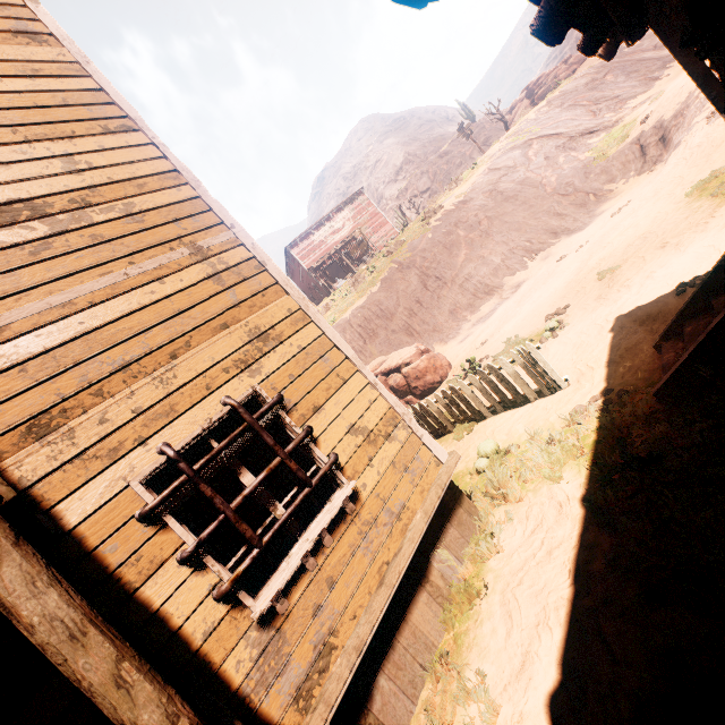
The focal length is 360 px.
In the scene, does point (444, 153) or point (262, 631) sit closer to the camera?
point (262, 631)

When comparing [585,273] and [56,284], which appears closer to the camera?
[56,284]

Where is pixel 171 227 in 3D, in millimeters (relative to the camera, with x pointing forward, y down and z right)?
(4133, -1543, -2176)

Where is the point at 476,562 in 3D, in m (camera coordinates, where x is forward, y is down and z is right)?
(4.35, 2.40, 1.37)

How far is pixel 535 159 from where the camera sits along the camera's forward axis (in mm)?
20516

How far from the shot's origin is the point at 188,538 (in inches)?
115

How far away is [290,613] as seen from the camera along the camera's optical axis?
123 inches

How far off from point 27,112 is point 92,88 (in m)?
0.90

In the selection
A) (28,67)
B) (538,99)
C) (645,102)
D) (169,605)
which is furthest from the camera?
(538,99)

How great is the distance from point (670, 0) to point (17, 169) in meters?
5.56

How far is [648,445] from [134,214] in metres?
5.96

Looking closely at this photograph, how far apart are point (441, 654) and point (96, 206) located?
5.77 metres

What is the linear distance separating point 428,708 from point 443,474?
7.18 feet

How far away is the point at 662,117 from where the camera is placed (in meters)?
14.8

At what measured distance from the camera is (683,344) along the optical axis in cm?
461

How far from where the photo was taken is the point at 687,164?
11344 mm

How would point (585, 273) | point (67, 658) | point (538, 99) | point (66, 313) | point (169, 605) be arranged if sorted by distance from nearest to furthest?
point (67, 658)
point (169, 605)
point (66, 313)
point (585, 273)
point (538, 99)

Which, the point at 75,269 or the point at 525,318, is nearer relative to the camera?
the point at 75,269

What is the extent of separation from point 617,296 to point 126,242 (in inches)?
341

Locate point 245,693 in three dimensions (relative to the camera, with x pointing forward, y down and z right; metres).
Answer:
(2.75, 2.51, -0.89)

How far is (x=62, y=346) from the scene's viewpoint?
10.1 feet

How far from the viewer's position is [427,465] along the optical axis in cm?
460

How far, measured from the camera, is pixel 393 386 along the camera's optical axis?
12.8 meters
